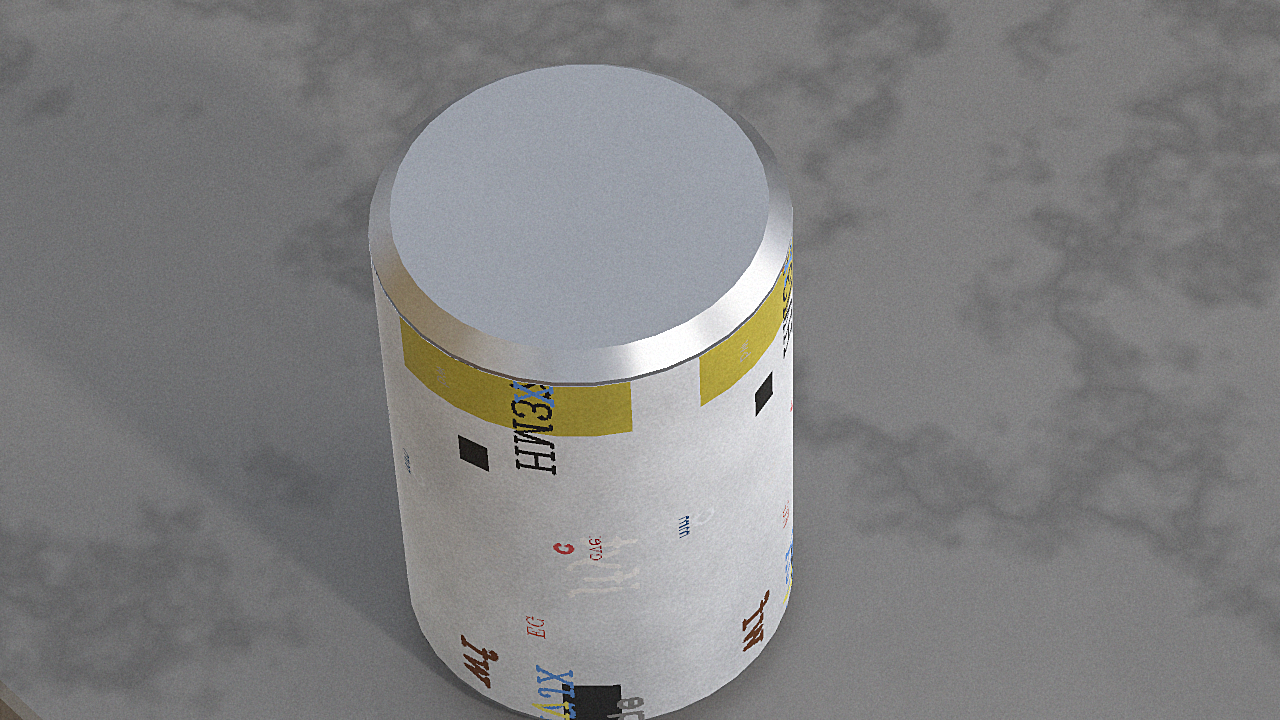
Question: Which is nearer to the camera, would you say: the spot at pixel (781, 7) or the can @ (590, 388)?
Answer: the can @ (590, 388)

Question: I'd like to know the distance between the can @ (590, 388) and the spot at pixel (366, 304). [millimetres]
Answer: 158mm

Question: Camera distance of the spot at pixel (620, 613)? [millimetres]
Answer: 792mm

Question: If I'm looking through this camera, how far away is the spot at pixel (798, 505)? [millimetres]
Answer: 856mm

